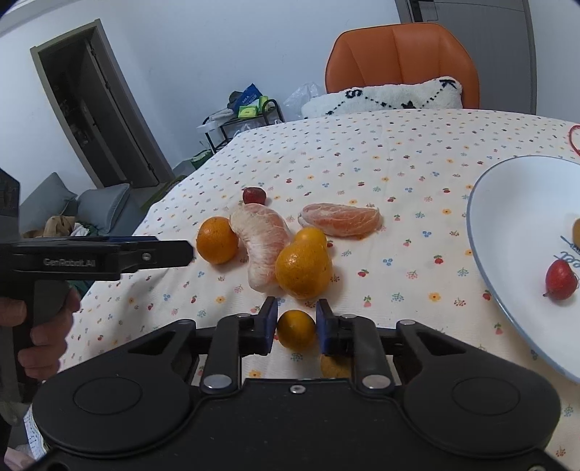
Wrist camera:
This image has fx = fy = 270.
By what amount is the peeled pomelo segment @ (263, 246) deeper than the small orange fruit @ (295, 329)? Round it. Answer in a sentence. The depth of the peeled pomelo segment @ (263, 246) exceeds that of the small orange fruit @ (295, 329) by 9 cm.
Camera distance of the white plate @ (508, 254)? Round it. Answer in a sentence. The camera sees the white plate @ (508, 254) at a depth of 15 cm.
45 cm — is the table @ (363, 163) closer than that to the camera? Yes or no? yes
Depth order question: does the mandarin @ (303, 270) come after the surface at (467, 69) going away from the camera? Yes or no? no
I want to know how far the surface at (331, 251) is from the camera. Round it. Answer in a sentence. In this image, the depth of the surface at (331, 251) is roughly 22 cm.
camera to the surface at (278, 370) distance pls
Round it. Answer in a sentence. From the viewpoint of this photo, the surface at (278, 370) is 15 cm away.
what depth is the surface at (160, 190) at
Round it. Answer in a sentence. In this image, the depth of the surface at (160, 190) is roughly 260 cm.
